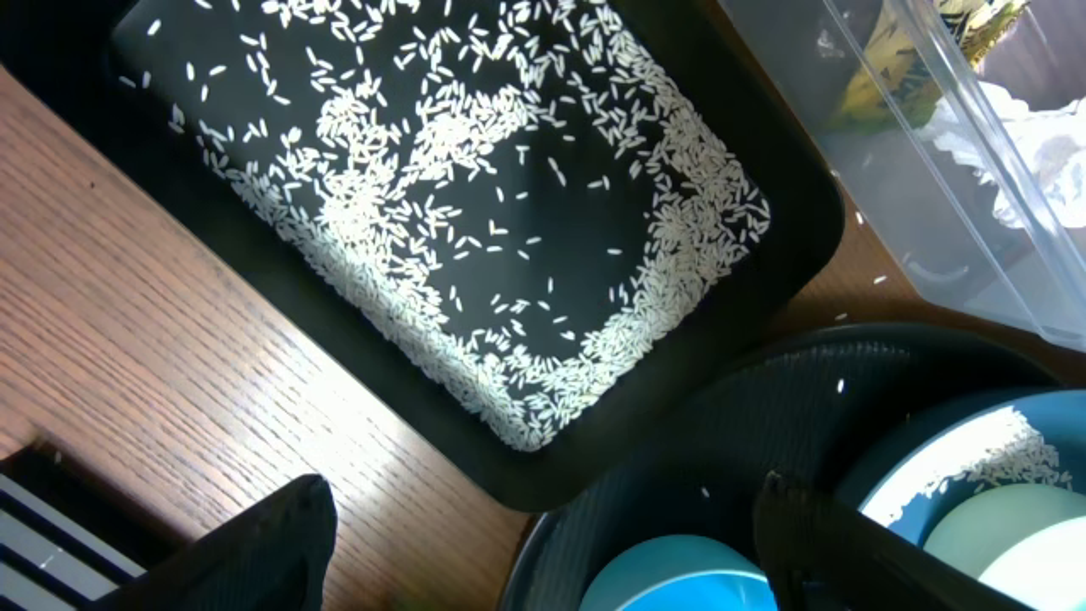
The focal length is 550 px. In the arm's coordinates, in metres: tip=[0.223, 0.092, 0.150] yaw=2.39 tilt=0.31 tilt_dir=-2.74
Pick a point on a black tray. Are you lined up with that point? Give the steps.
Black tray: pixel (55, 31)
Spot straight below the gripper: (501, 321)
Gap right in the image ≈ -0.160 m
Gap up in the image ≈ 0.111 m
Image right, in the arm's axes = (cos(yaw), sin(yaw)) = (cos(2.39), sin(2.39)) = (-0.731, 0.683)
Image up, in the arm's axes = (-sin(yaw), cos(yaw)) = (-0.683, -0.731)
Move = gap right * image right + gap up * image up = -0.160 * (-0.731, 0.683) + 0.111 * (-0.683, -0.731) = (0.041, -0.190) m
Goal = tip + move = (0.223, 0.092) + (0.041, -0.190) = (0.264, -0.098) m
Distance to move = sqrt(0.041^2 + (-0.190)^2) = 0.194 m
Lined up (within 0.02 m)? 0.194 >= 0.02, so no
